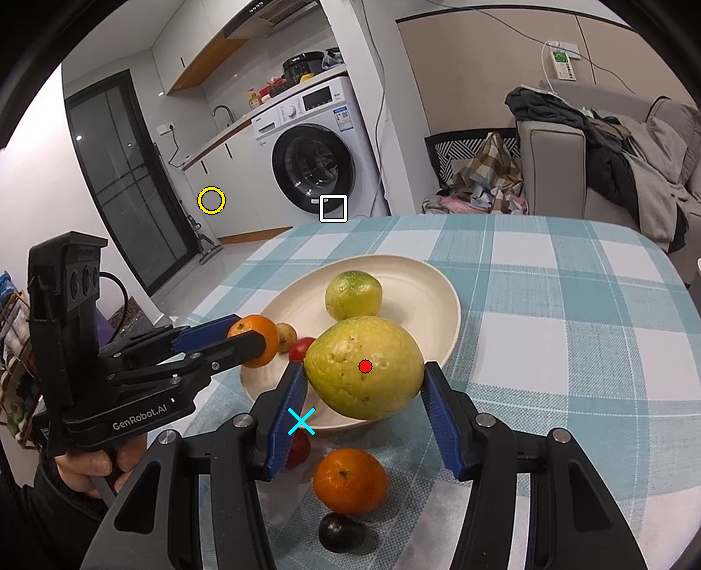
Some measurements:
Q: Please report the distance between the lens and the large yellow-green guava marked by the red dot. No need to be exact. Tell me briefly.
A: The large yellow-green guava marked by the red dot sits about 10cm away.
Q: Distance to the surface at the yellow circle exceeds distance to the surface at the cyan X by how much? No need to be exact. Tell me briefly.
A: The gap is 166cm.
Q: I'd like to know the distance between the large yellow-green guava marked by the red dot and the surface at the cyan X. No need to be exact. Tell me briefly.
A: Roughly 11cm.
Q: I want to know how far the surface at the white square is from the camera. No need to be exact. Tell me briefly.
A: It's 124cm away.
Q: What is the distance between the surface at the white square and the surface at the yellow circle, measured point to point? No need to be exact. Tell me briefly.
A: About 132cm, straight-line.
